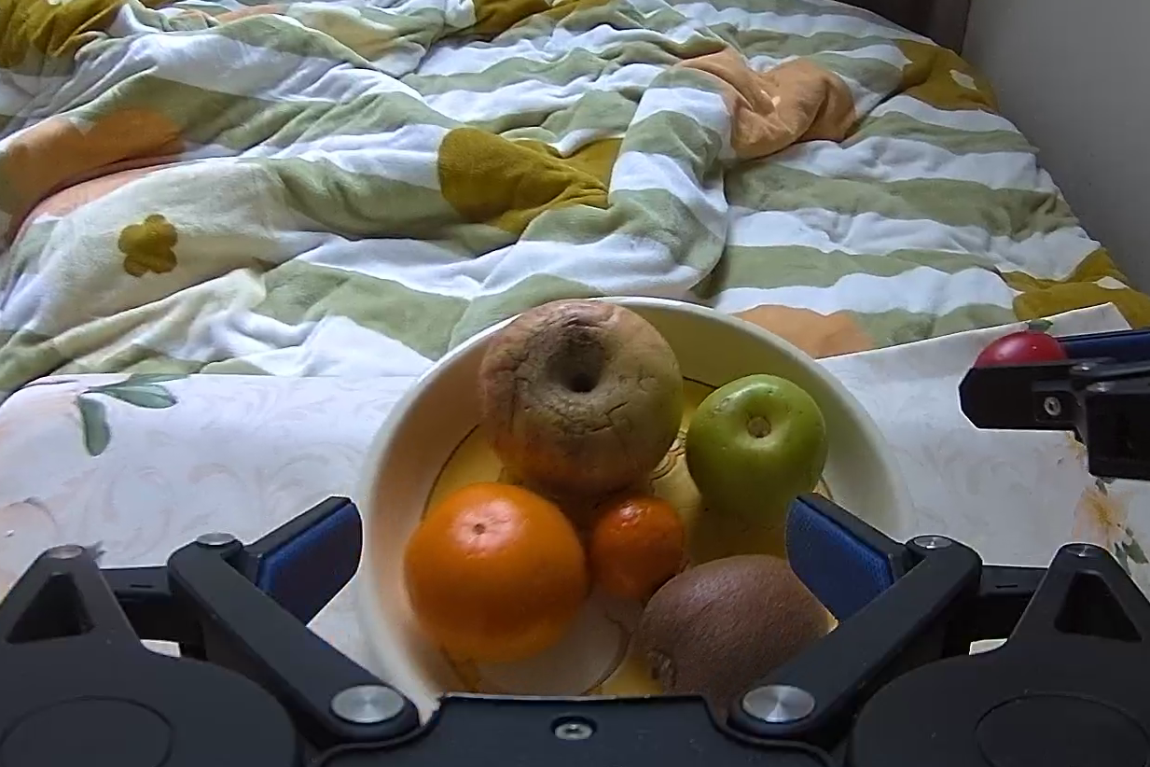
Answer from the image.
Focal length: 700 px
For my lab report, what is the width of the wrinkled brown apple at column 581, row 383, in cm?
That'd be about 6.8 cm.
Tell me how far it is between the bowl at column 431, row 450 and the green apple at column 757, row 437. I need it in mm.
Close to 121 mm.
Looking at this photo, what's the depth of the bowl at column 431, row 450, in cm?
26.1 cm.
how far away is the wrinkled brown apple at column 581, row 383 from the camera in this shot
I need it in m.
Somewhere near 0.234 m.
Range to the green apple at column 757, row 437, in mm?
Looks like 233 mm.
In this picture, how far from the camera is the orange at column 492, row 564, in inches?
It's 7.7 in away.
